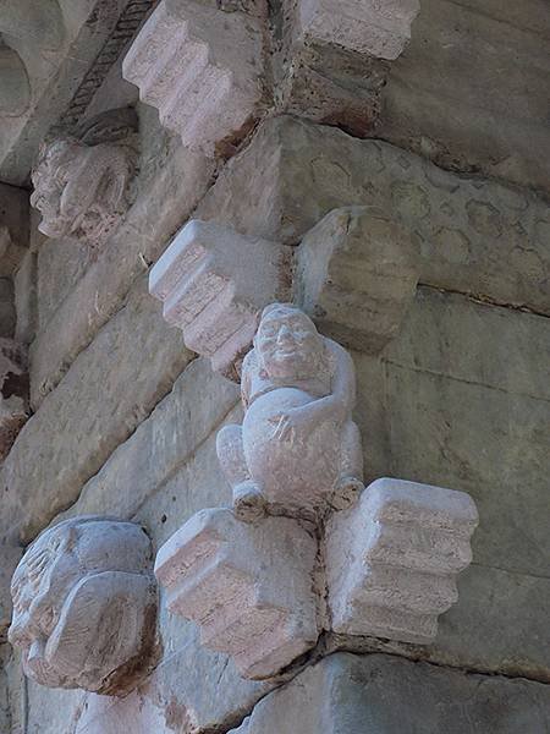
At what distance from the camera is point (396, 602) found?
298 centimetres

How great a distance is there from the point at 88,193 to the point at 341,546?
1.79 metres

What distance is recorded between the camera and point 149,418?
4082 mm

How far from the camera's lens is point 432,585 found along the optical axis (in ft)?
9.80

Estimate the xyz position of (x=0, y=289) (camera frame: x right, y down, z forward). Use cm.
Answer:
(-96, -27, 539)

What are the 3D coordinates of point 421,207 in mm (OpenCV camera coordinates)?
(355, -387, 3748)

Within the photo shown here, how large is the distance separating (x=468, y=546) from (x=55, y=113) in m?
2.43

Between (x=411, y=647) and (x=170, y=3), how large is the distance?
1.71m

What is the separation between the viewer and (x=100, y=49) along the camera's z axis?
470 cm

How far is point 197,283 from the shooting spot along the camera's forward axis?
3439mm

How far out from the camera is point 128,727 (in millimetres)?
3699

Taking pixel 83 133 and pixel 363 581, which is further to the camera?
pixel 83 133

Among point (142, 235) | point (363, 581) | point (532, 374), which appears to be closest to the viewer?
point (363, 581)

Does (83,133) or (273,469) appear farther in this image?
(83,133)

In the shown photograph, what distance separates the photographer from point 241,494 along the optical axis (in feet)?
10.2

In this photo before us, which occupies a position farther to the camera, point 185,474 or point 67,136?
point 67,136

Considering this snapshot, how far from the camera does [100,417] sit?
14.3 ft

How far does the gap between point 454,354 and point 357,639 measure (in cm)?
82

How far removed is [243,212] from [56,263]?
4.79 ft

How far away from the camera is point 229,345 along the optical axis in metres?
3.46

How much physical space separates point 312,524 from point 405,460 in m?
0.27

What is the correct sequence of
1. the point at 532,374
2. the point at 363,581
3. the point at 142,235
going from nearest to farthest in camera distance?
the point at 363,581, the point at 532,374, the point at 142,235

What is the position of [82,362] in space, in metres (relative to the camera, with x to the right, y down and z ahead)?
(-0.58, -0.01, 4.62)
